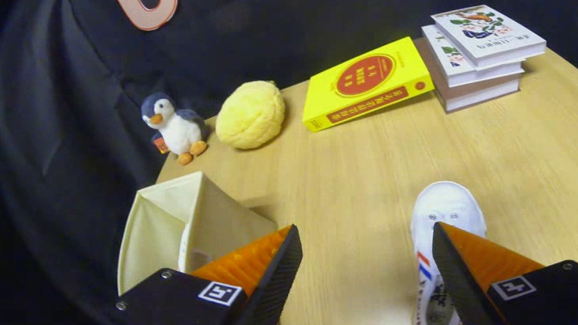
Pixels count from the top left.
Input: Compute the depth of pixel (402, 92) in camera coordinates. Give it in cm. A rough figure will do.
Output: Roughly 39 centimeters from the viewpoint.
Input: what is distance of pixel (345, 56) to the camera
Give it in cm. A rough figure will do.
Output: It's about 66 centimeters away.
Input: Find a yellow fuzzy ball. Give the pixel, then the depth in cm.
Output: (251, 113), 52 centimeters
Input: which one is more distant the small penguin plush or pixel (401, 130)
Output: The small penguin plush, by depth.
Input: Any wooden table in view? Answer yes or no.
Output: Yes.
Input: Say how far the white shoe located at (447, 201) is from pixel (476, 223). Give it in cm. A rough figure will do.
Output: It's about 4 centimeters.
